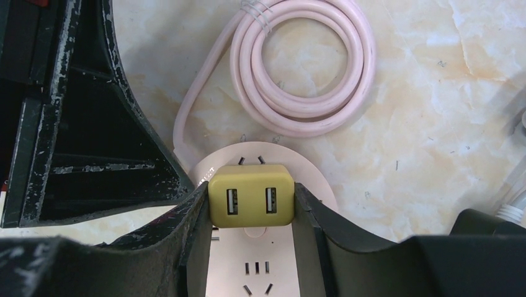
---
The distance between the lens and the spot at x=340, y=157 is 19.7 centimeters.
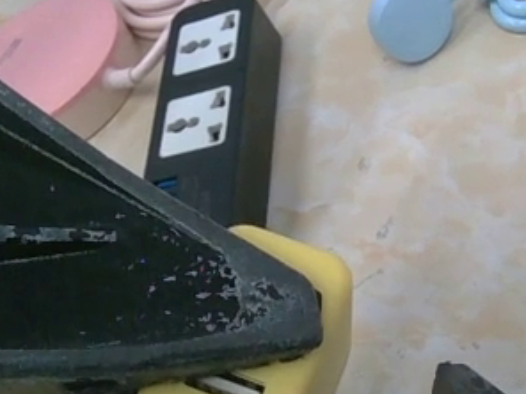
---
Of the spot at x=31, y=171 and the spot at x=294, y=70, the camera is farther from the spot at x=294, y=70.
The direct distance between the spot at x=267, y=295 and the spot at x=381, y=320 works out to 18.5 centimeters.
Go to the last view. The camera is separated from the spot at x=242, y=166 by 34.0 centimeters.
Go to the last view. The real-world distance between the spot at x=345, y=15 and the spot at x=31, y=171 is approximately 30.5 centimeters.
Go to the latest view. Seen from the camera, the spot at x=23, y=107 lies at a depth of 13.0 centimeters.
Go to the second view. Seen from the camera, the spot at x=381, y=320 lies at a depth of 29.7 centimeters.
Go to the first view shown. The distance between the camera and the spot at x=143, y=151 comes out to 13.0 centimeters.
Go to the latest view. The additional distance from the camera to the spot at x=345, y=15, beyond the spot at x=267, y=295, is 28.8 centimeters.
